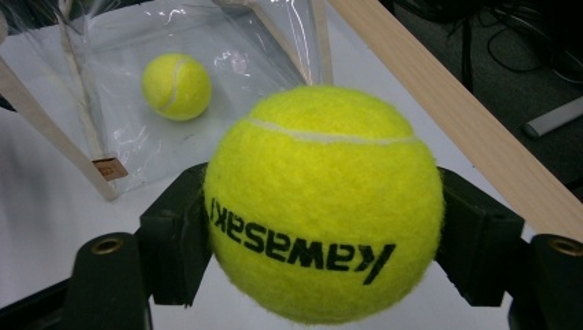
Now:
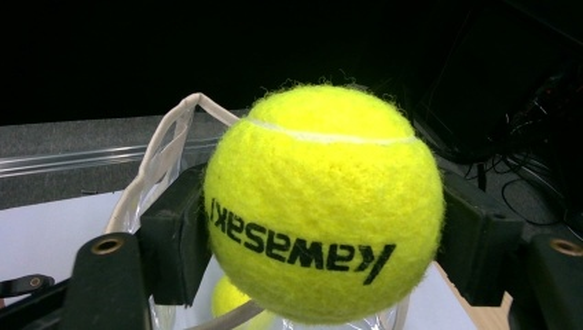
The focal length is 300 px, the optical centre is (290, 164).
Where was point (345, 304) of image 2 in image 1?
moved
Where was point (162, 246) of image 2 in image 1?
on the gripper
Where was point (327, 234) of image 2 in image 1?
moved
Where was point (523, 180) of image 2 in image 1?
[510, 30]
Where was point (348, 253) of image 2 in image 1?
moved
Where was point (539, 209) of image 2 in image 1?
[525, 57]
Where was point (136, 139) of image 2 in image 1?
hidden
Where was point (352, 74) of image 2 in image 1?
out of view
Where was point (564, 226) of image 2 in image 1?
[549, 69]
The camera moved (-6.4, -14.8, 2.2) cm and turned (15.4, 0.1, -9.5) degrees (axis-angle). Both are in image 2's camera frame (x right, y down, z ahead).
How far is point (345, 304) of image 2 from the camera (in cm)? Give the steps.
Match in image 1: it moved, so can't triangulate
Estimated depth ~ 6.9 cm
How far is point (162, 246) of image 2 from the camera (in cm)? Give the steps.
Match in image 1: it moves with the camera, so can't triangulate
Estimated depth ~ 6.9 cm
